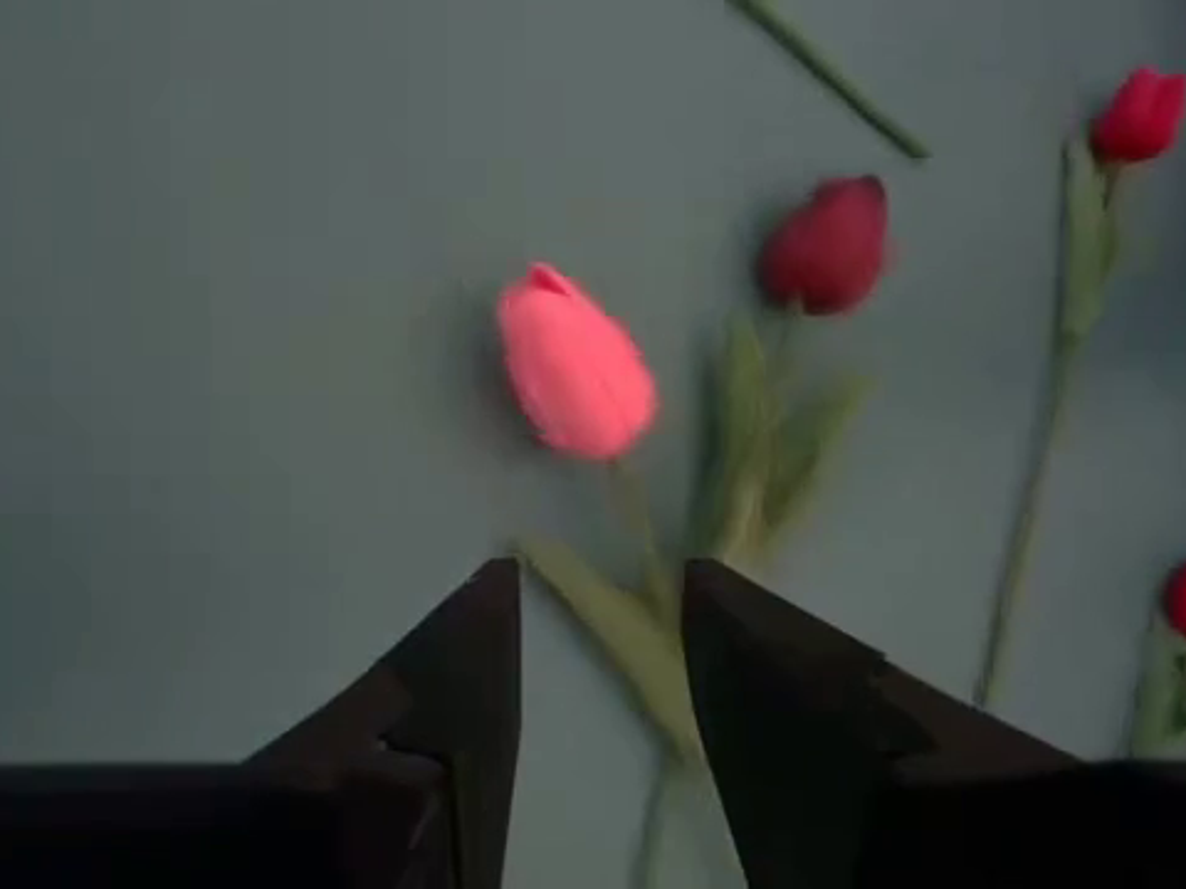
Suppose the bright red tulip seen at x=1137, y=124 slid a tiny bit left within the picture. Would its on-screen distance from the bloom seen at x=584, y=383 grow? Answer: no
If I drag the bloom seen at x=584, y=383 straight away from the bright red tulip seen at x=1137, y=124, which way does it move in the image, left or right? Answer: left
